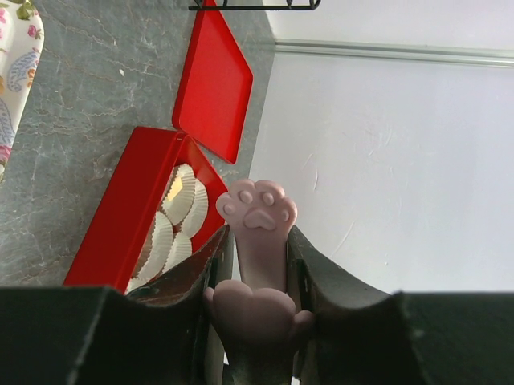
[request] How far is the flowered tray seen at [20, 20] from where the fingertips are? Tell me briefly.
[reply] Estimated at 22.2 centimeters.
